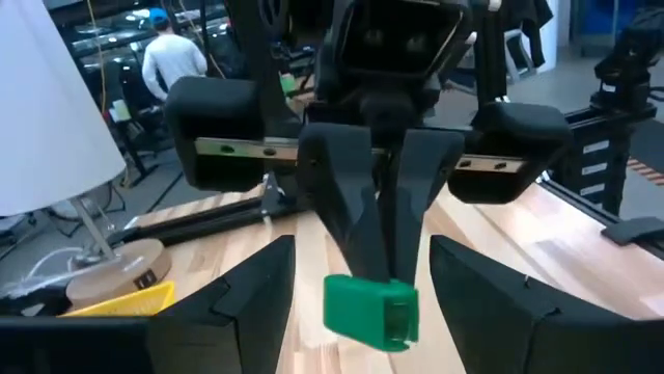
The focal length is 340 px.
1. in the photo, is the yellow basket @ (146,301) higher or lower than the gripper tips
lower
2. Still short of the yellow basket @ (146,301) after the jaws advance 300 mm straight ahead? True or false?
false
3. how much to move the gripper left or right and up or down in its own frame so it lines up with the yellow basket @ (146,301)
left: 22.7 cm / down: 19.6 cm
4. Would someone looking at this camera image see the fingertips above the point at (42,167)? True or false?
false
